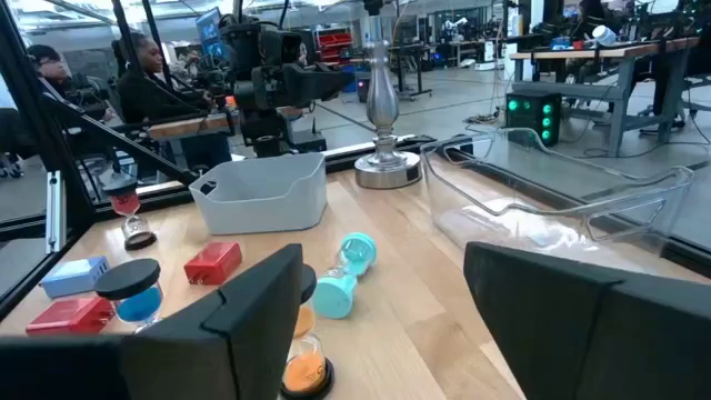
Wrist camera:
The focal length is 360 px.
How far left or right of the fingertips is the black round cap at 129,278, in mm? left: 185 millimeters
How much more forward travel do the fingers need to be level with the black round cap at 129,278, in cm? ~14.3 centimeters
